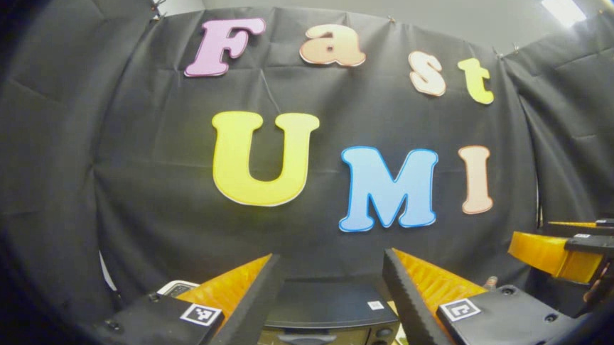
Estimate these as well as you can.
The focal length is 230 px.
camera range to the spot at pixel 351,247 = 73.2 centimetres
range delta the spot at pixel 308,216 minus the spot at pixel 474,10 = -38.2 centimetres
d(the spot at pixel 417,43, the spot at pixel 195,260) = 134.3 centimetres
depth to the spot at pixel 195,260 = 69.9 centimetres
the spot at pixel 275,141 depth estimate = 72.8 centimetres
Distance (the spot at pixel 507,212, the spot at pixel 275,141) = 109.4 centimetres
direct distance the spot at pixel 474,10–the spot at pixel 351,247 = 243.2 centimetres
